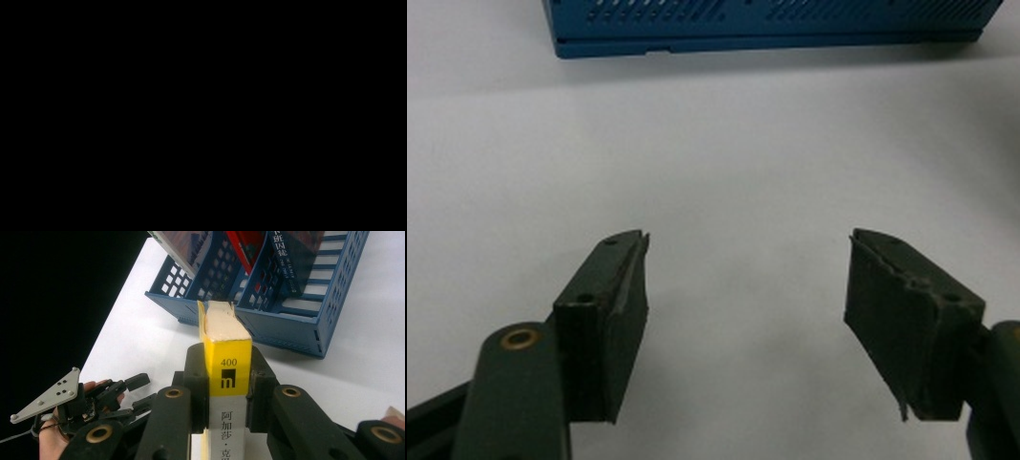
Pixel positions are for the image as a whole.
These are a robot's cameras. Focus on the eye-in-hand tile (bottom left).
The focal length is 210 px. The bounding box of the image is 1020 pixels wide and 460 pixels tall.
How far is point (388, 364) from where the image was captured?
0.700ft

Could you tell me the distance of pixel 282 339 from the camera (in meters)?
0.246

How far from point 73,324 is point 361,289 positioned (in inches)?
53.93

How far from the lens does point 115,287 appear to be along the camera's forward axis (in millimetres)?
1397

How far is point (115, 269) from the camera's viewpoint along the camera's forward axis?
1.370 meters

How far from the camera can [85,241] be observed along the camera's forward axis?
1189 millimetres

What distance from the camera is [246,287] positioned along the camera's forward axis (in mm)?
232

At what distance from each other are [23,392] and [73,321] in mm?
461

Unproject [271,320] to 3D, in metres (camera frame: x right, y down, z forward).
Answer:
(0.069, -0.026, 0.206)

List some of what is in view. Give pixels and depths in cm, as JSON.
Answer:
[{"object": "rack", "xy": [288, 302], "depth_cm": 29.2}]

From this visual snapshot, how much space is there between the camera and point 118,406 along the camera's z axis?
0.357 metres

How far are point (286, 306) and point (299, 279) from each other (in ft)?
0.142

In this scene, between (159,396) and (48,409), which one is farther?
(48,409)

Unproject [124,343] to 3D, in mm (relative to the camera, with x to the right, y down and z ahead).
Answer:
(-176, -8, 470)

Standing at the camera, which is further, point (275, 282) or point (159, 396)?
point (275, 282)

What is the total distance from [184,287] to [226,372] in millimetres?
326

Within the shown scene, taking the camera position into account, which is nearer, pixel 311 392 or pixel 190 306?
pixel 311 392

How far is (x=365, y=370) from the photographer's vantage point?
222mm
